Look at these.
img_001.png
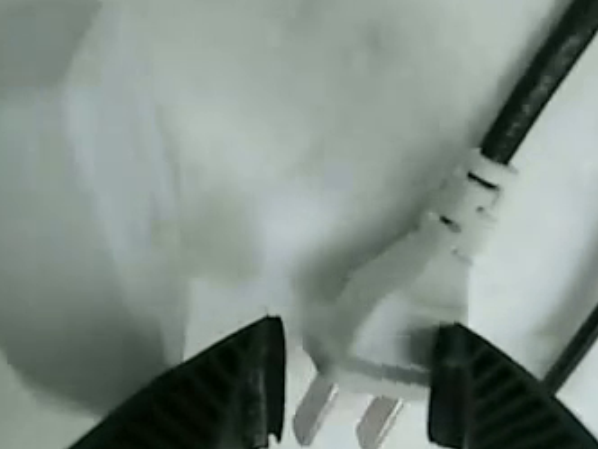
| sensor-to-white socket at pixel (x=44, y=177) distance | 86 millimetres. |
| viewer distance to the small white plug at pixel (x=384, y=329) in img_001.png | 113 millimetres. |
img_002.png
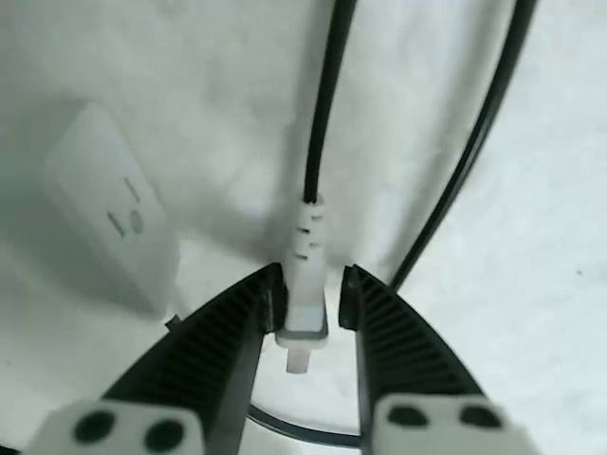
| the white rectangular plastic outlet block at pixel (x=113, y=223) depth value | 91 millimetres. |
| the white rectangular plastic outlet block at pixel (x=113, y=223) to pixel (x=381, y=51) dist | 66 millimetres. |
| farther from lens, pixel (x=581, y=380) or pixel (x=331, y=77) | Pixel (x=581, y=380). |
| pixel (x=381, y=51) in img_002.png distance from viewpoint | 85 millimetres. |
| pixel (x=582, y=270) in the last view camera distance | 117 millimetres. |
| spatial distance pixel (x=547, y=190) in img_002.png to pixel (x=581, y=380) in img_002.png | 84 millimetres. |
